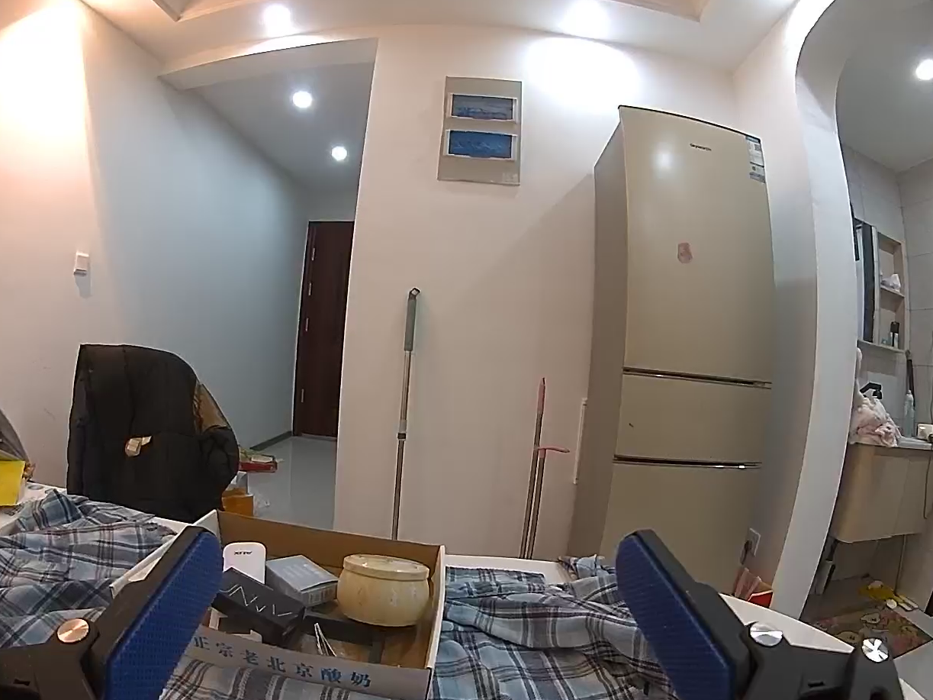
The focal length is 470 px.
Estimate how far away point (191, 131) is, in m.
2.32
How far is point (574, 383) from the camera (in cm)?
169.2
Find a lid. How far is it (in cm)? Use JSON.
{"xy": [398, 569], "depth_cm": 33.6}
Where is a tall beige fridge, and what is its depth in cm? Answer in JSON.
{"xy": [682, 321], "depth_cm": 116.6}
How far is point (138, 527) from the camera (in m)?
0.41
